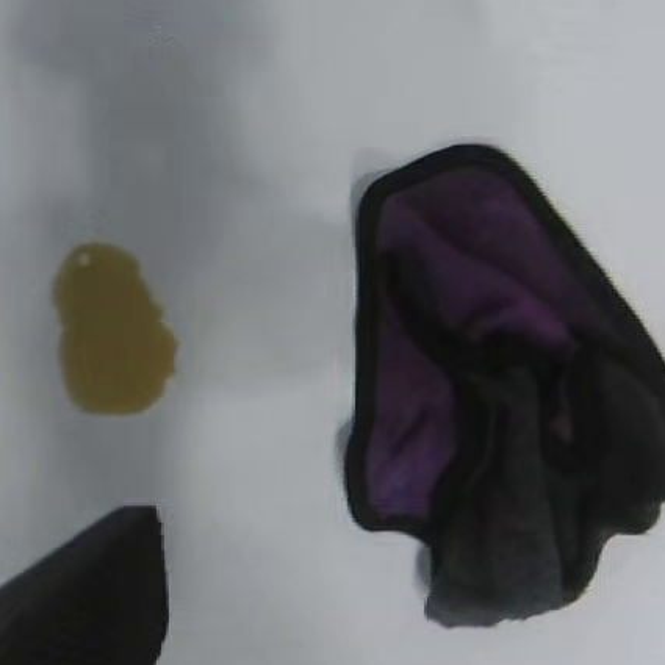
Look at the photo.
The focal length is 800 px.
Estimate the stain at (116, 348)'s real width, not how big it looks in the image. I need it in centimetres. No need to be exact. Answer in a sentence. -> A gripper closing on the stain at (116, 348) needs an opening of about 4 cm.
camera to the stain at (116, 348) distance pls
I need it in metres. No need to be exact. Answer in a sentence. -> The estimated depth of the stain at (116, 348) from the camera is 0.28 m.
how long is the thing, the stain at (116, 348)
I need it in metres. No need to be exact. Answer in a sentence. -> At its longest, the stain at (116, 348) measures roughly 0.06 m.
